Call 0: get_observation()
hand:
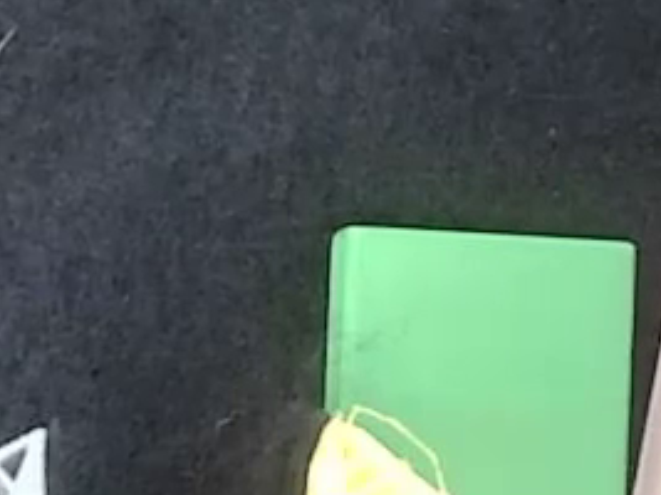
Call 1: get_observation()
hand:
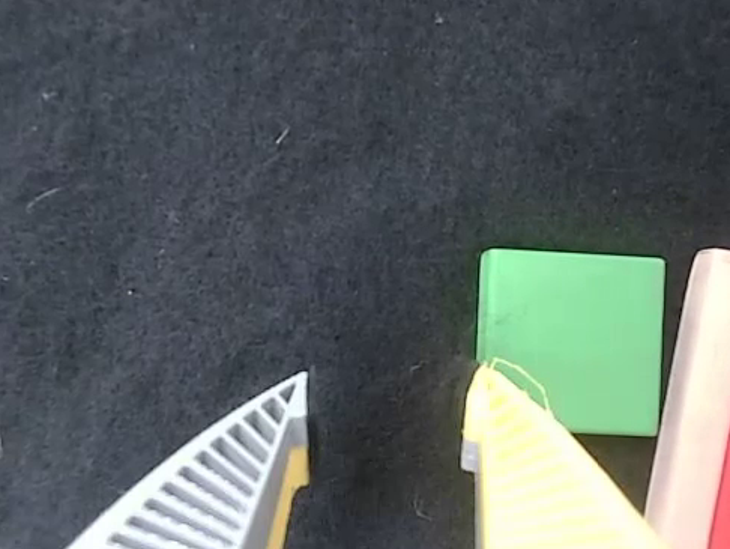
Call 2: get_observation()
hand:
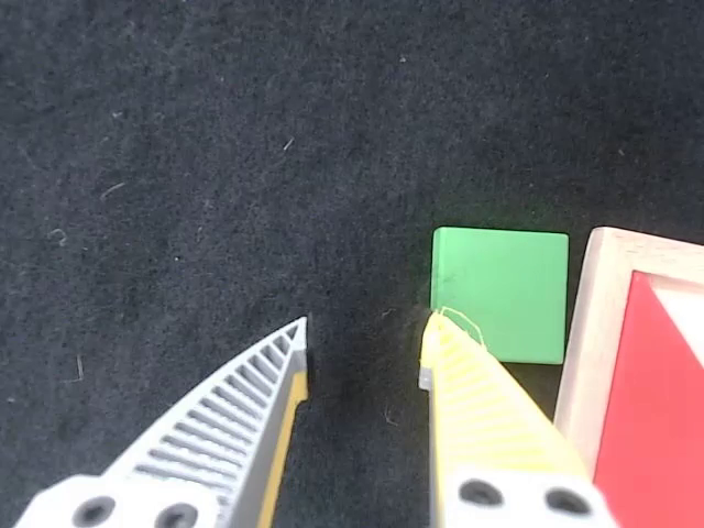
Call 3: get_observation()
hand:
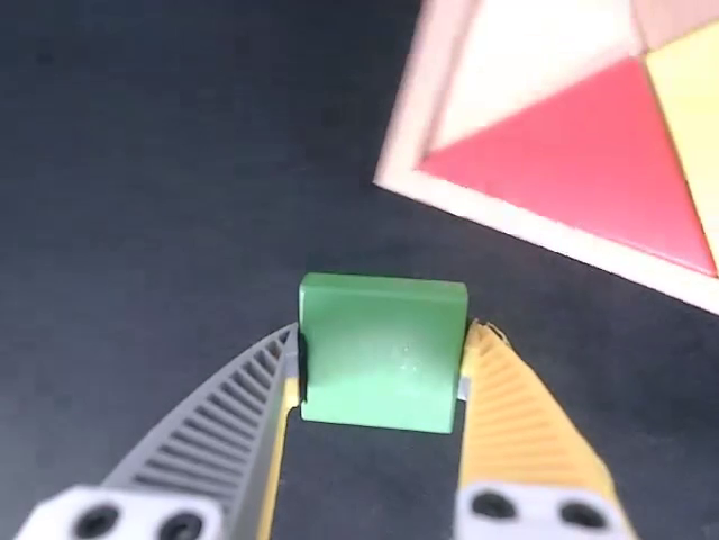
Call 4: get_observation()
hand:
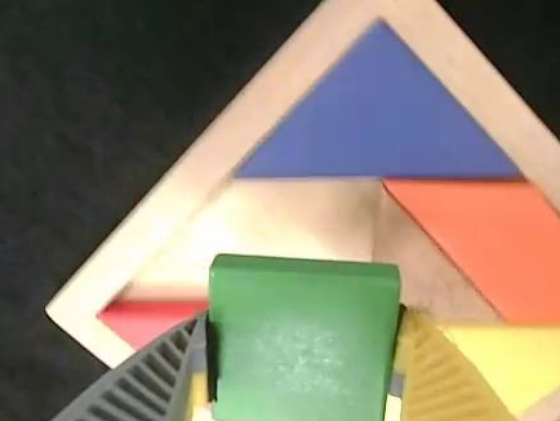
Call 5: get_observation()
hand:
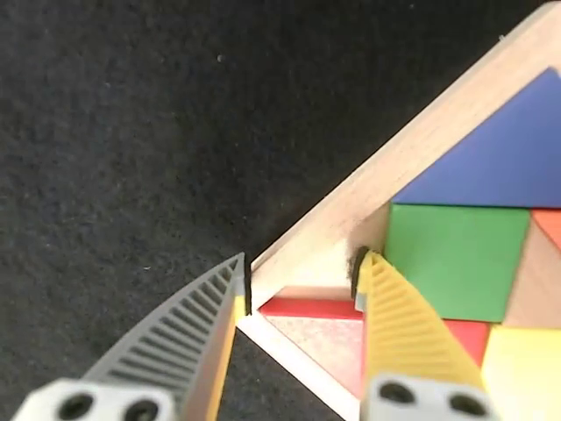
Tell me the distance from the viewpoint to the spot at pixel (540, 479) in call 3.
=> 7.9 cm or so.
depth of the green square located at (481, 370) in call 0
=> The green square located at (481, 370) in call 0 sits about 13.7 cm away.
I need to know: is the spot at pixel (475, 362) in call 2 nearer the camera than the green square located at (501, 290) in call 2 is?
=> Yes.
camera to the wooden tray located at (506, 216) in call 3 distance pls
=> The depth is 16.2 cm.
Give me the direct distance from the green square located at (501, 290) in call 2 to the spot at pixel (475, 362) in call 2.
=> Roughly 3.0 cm in a straight line.
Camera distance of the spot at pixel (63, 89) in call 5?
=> 10.8 cm from the camera.
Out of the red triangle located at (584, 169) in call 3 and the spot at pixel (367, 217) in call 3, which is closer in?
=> The red triangle located at (584, 169) in call 3 is in front.
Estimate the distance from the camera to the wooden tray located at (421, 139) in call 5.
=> Its depth is about 10.4 cm.
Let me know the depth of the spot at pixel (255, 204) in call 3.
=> It's 19.6 cm away.
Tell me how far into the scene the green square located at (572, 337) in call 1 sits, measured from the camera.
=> Estimated at 13.2 cm.
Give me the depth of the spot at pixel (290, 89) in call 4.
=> Around 13.5 cm.
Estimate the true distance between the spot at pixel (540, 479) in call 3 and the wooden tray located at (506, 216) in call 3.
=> Estimated: 9.8 cm.
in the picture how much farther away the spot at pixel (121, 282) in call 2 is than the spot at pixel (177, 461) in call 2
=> The spot at pixel (121, 282) in call 2 is farther by 5.3 cm.
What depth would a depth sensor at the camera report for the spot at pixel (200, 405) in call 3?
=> About 9.6 cm from the camera.
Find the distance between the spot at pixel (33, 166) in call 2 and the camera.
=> Approximately 13.7 cm.
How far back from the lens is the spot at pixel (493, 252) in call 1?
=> That's 13.4 cm.
